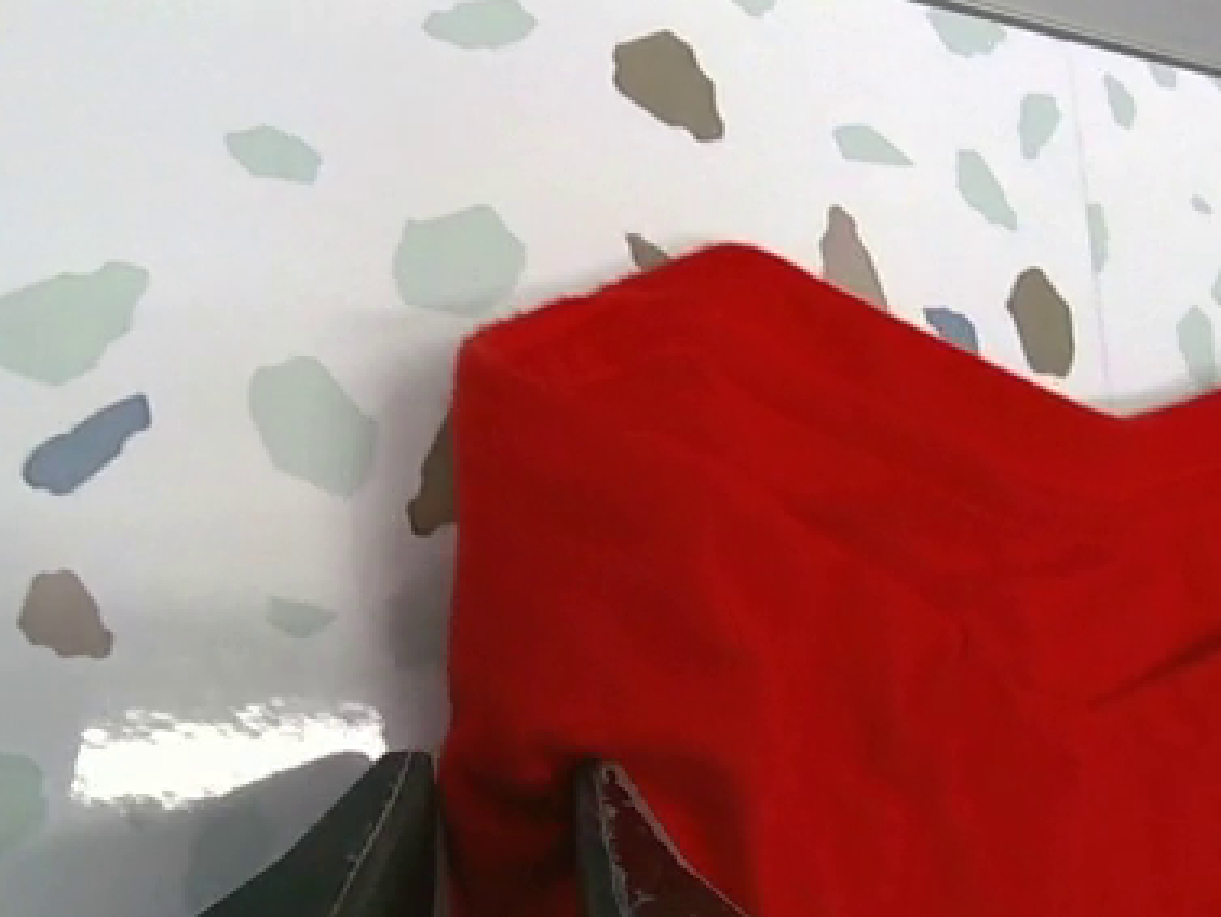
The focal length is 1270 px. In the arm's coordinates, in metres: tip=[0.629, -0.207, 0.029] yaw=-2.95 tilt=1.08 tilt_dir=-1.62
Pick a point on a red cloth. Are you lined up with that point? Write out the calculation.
Red cloth: at (1080, 724)
Where the gripper would land if it went straight down: (493, 783)
Offset right in the image: about 0.099 m
Offset up in the image: about 0.010 m
Image right, in the arm's axes = (cos(yaw), sin(yaw)) = (cos(-2.95), sin(-2.95)) = (-0.982, -0.190)
Image up, in the arm's axes = (-sin(yaw), cos(yaw)) = (0.190, -0.982)
Move = offset right * image right + offset up * image up = 0.099 * (-0.982, -0.190) + 0.010 * (0.190, -0.982) = (-0.095, -0.029) m
Goal = tip + move = (0.629, -0.207) + (-0.095, -0.029) = (0.534, -0.236) m
Distance to move = sqrt((-0.095)^2 + (-0.029)^2) = 0.099 m
Lined up (within 0.02 m)? 0.099 >= 0.02, so no
